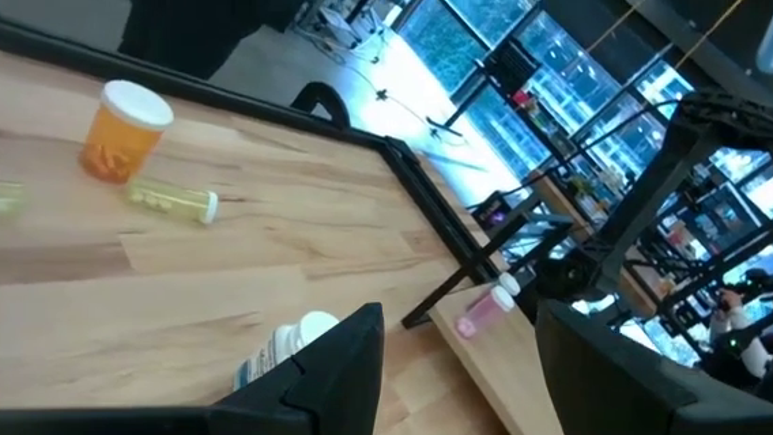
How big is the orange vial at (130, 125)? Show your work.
Real span: about 7.7 cm
Edge pixels: (111, 182), (144, 87)
Span in pixels = sqrt((144 - 111)^2 + (182 - 87)^2) = 101 px
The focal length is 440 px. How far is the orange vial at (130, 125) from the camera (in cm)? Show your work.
Distance from the camera = focal length * real span / span in pixels = 440 * 7.7 / 101 = 33.5 cm
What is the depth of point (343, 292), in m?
0.447
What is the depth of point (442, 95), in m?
4.509
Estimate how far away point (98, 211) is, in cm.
31.4
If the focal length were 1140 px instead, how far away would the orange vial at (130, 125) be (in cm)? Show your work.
Distance from the camera = focal length * real span / span in pixels = 1140 * 7.7 / 101 = 86.9 cm
